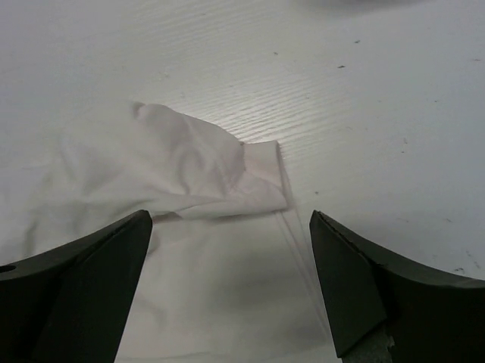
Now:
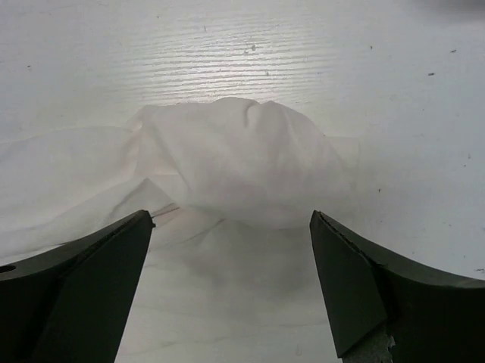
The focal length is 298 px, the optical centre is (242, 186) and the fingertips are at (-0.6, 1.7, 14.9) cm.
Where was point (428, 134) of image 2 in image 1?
[353, 126]
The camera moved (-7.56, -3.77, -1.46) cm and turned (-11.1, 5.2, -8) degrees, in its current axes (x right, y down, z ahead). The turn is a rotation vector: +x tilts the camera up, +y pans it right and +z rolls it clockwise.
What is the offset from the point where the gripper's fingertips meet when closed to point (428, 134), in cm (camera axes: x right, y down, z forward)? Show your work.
In image 1: (353, 126)
Lens distortion: small
With the camera's turn undone = (353, 126) rotated by (11.1, -5.2, 8) degrees = (340, 81)
Shift in x = 340 - 428 = -88 px
Pixels from centre = 340 - 242 = 98 px
Depth = (focal length * move right - pixels from centre * move ahead) / shift = (298 * (-7.56) - 98 * (-1.46)) / (-88) = (-2252.88 - (-143.08)) / (-88) = -2109.8 / (-88) = 24.0 cm
Right of the camera ~ 15.2 cm
Down from the camera ~ -4.2 cm
From the fingertips = (right, down, depth) - fingertips = (15.2, -4.2, 24.0) - (-0.6, 1.7, 14.9) = (15.8, -5.9, 9.1) cm
Between the fingers? no
